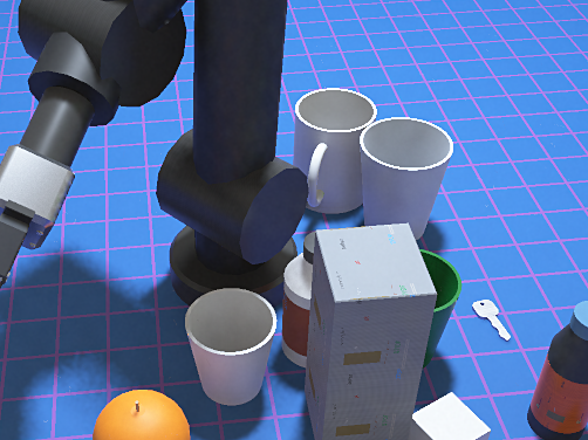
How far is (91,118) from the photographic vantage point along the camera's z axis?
2.232 ft

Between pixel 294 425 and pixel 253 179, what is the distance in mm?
209

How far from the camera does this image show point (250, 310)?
74.0cm

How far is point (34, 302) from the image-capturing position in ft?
2.690

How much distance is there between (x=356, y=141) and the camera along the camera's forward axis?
886mm

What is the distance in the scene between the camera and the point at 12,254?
575 mm

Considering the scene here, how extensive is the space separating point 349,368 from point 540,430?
19.9 cm

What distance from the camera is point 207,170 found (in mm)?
742

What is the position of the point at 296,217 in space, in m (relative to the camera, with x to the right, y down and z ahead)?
(0.003, -0.003, 0.801)

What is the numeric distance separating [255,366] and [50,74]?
28.3 cm

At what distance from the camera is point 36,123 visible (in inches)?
25.53

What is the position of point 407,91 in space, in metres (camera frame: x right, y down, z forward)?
(0.145, -0.165, 1.136)

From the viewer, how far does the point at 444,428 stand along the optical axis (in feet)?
2.213
